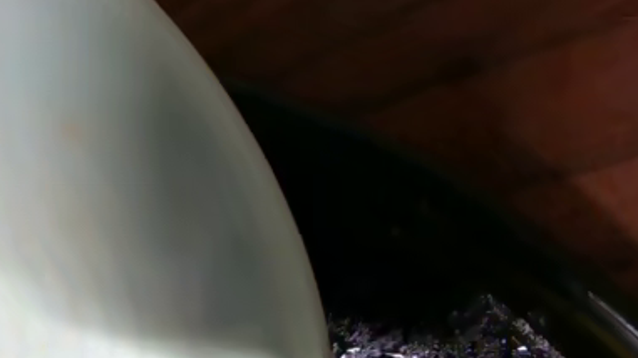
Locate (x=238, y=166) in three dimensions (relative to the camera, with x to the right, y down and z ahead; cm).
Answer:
(-1.4, -0.2, 9.1)

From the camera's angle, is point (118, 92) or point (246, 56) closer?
point (118, 92)

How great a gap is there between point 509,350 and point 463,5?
0.223ft

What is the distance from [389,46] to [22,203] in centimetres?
8.1

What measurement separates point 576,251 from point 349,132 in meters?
0.050

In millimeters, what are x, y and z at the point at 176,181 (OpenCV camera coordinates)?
(-26, 0, 96)

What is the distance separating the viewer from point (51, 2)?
0.303 feet

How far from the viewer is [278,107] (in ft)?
0.362

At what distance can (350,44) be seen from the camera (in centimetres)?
11.2

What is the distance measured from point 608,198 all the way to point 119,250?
94 millimetres

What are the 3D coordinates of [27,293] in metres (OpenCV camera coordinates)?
(-0.063, 0.025, 0.110)

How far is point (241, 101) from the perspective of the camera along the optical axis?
0.368ft

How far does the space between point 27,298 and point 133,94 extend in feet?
0.176

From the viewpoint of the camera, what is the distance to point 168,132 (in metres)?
0.094

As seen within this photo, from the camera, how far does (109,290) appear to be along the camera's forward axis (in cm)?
10.5

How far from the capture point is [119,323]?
0.107 m

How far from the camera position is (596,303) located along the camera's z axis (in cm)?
10.7

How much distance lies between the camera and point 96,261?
0.104 m

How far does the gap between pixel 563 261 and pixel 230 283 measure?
64mm
